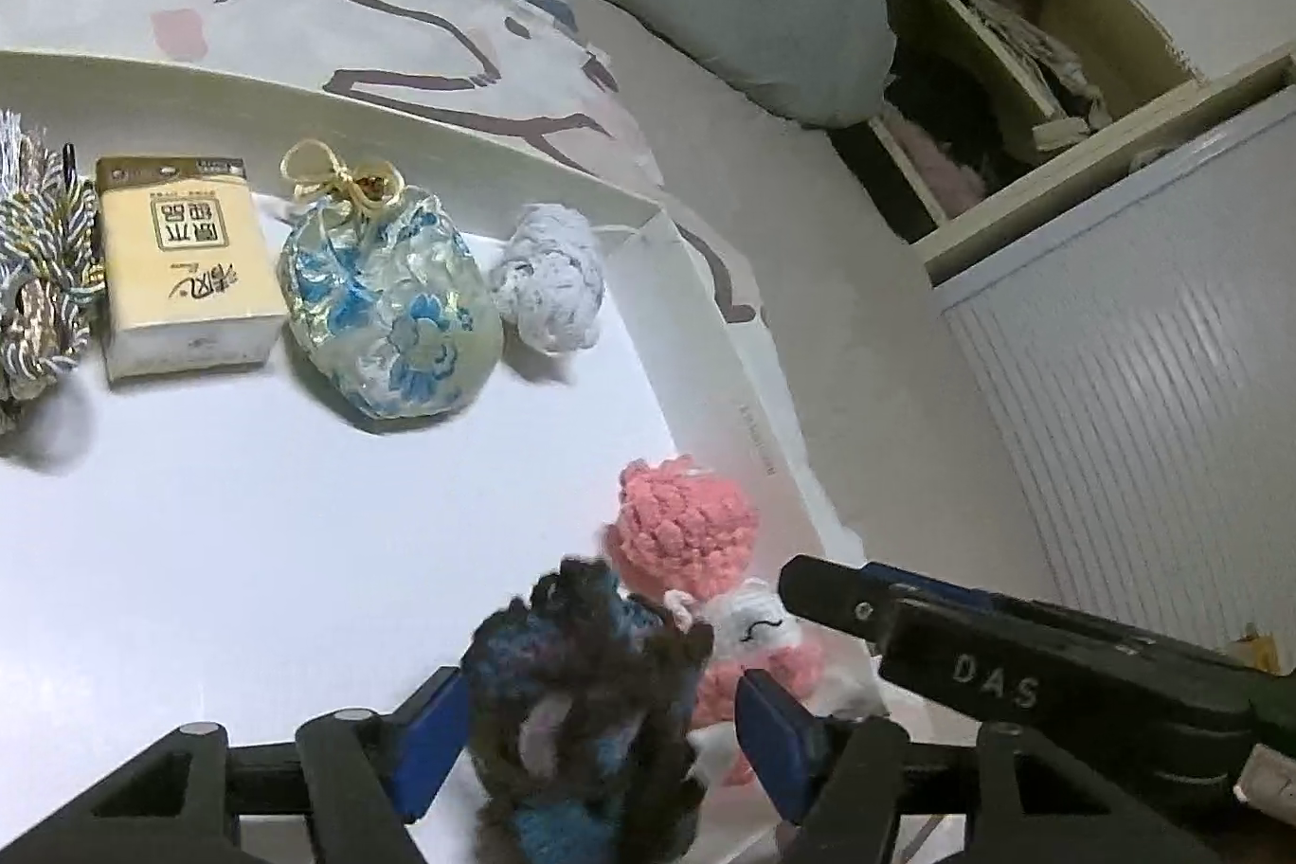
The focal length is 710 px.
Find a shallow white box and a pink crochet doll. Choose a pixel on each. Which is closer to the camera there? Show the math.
Shallow white box: pixel (27, 641), depth: about 12.5 cm
Pink crochet doll: pixel (686, 527), depth: about 24.9 cm
Compare the depths: 12.5 < 24.9
Closer to the camera: shallow white box
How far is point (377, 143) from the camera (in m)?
0.233
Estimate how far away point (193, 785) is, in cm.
7.5
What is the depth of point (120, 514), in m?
0.154
